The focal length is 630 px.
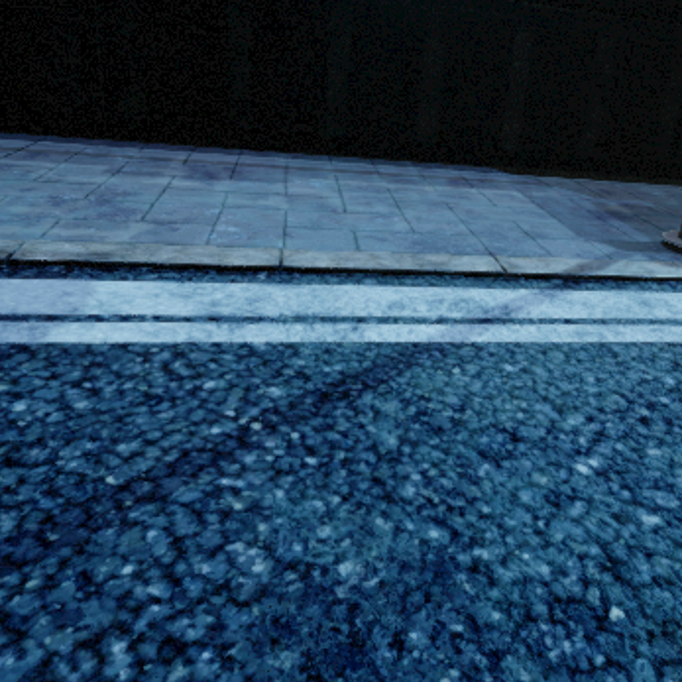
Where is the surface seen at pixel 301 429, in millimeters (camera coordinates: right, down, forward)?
(-109, 273, 2087)

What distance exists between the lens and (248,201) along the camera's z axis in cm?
453

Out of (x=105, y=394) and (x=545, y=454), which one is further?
(x=105, y=394)

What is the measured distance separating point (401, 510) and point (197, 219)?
2819mm

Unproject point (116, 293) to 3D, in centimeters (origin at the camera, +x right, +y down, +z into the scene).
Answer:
(-96, -23, 298)

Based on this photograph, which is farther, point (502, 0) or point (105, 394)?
point (502, 0)

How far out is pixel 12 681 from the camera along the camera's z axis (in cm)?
136

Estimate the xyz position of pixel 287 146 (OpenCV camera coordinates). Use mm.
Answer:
(-494, -1939, 6240)

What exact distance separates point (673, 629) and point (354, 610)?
28.8 inches

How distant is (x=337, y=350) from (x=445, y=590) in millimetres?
1219

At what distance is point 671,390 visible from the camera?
2370 millimetres

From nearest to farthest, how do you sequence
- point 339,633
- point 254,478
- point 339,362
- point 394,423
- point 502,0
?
point 339,633
point 254,478
point 394,423
point 339,362
point 502,0

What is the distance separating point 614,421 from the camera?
7.09 feet

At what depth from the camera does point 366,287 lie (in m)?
3.27

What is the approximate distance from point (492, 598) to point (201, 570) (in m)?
0.68

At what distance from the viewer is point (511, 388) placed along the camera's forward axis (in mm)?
2351

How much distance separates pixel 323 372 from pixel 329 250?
1415 millimetres

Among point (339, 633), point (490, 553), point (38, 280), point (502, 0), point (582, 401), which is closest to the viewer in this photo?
point (339, 633)

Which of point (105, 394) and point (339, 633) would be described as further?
point (105, 394)

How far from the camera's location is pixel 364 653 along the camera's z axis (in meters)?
1.38

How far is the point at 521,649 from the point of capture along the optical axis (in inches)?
54.1

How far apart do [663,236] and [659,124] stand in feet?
9.68

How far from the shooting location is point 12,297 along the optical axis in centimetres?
290
